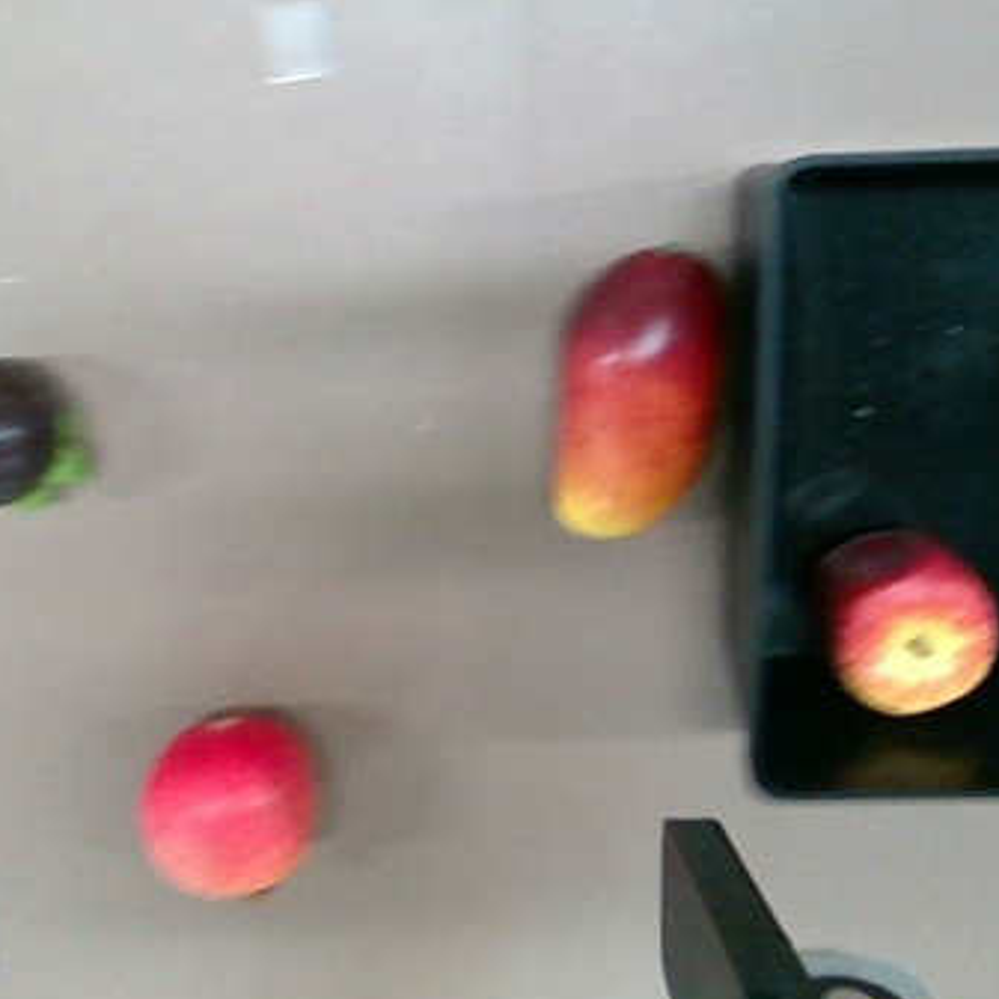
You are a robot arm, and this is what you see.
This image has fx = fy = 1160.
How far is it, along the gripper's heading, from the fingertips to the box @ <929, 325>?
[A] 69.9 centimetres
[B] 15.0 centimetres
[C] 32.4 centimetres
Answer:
[C]
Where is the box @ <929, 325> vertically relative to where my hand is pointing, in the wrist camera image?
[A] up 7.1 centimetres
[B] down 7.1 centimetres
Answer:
[A]
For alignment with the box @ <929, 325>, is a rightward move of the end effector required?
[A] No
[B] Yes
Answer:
[B]
